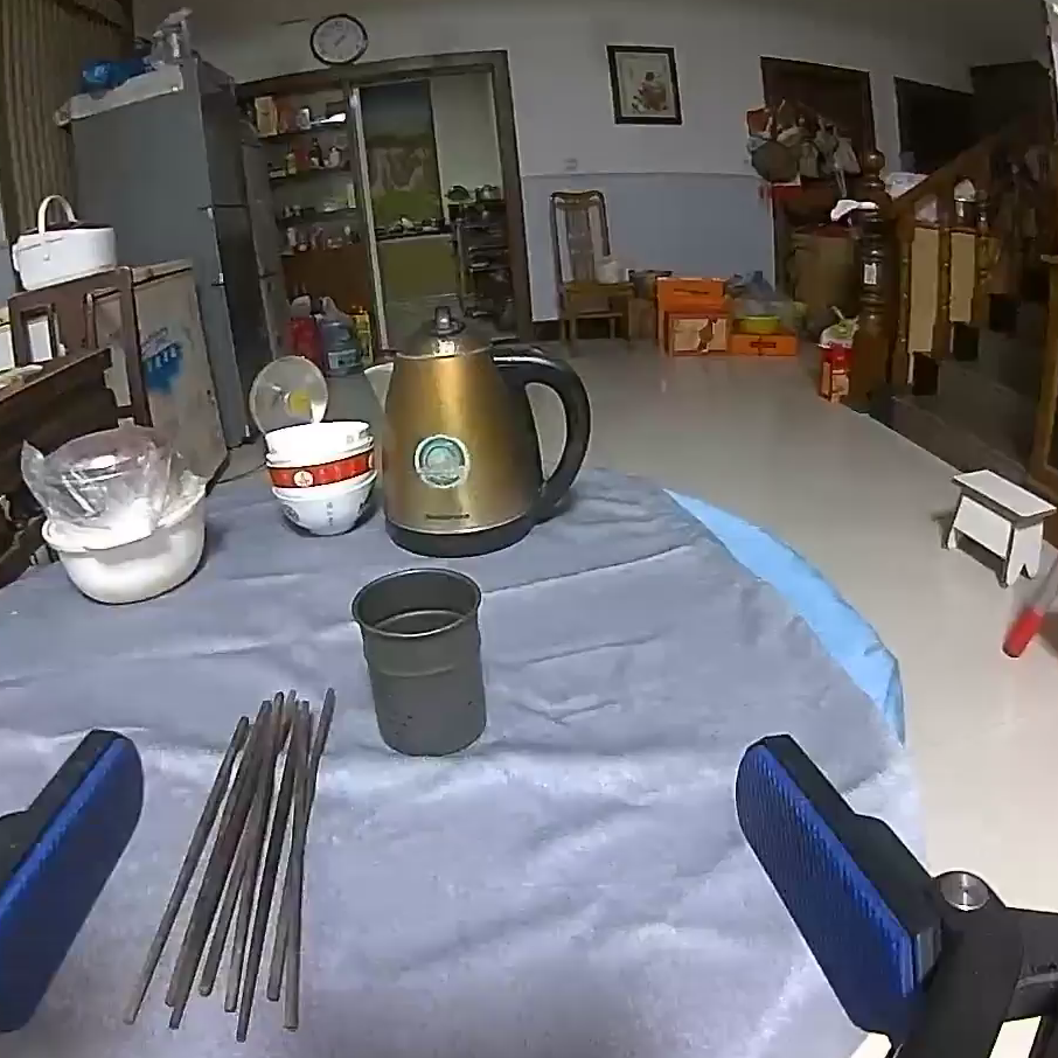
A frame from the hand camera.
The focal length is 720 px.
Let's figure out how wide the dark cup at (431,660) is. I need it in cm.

approx. 6.9 centimetres

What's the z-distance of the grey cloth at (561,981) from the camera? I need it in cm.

approx. 29.1 centimetres

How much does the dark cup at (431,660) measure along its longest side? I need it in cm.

approx. 12.3 centimetres

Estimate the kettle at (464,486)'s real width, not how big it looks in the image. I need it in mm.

approx. 209 millimetres

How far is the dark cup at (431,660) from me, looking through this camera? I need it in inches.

approx. 16.6 inches

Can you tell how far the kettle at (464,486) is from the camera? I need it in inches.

approx. 26.7 inches

